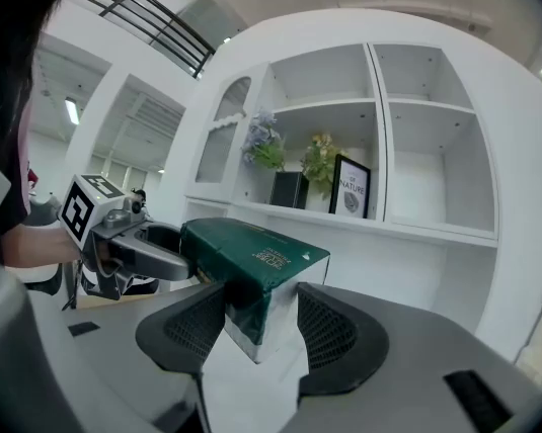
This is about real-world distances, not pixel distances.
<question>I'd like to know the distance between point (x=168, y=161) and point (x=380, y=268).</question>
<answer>1897 millimeters</answer>
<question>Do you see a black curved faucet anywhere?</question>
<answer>nope</answer>
